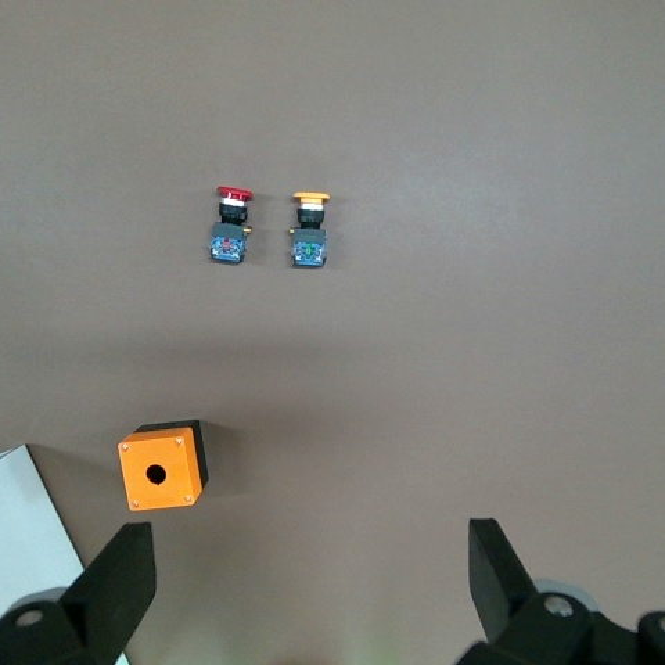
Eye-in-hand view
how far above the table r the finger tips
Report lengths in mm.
About 448 millimetres.
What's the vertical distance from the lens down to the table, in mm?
About 602 millimetres.
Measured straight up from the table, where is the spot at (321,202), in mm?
About 26 millimetres.
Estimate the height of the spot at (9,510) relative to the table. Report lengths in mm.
About 77 millimetres.
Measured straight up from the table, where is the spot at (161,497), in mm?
About 64 millimetres.
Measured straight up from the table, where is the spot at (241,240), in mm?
About 27 millimetres.
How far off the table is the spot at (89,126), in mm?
About 0 millimetres.
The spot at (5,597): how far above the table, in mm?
About 132 millimetres.
